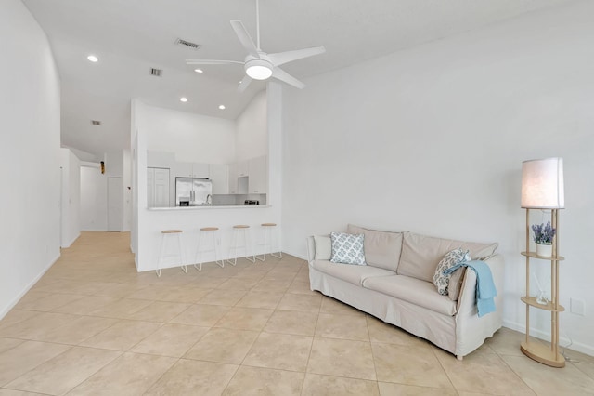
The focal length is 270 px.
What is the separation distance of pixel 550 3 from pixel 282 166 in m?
4.39

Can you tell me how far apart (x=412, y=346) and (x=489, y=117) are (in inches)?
96.8

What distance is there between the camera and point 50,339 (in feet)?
7.87

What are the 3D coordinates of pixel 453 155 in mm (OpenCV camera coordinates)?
(1845, -498, 3176)

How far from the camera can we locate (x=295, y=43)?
3834 millimetres

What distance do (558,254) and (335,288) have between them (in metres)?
2.14

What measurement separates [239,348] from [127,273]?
307 cm

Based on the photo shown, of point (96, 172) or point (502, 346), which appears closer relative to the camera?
point (502, 346)

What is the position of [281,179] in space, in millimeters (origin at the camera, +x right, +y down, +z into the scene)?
(-332, -392, 5828)

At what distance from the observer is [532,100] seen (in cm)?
262

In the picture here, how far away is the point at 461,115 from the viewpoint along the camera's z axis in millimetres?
3100

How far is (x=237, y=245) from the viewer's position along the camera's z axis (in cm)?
536

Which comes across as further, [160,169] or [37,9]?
[160,169]

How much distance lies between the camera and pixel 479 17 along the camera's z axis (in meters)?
2.88

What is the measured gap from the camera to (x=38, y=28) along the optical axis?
12.7ft

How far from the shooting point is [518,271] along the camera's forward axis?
8.84 feet

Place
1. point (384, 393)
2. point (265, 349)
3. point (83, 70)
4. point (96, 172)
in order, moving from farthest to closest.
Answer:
1. point (96, 172)
2. point (83, 70)
3. point (265, 349)
4. point (384, 393)

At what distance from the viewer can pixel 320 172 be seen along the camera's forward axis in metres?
4.90

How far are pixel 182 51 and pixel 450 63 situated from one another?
12.9 ft

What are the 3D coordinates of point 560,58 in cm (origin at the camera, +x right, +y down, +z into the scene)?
(243, -129, 249)

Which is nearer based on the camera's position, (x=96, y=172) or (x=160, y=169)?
(x=160, y=169)

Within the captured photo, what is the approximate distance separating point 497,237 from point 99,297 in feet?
15.3

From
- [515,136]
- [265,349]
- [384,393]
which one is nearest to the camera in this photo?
[384,393]
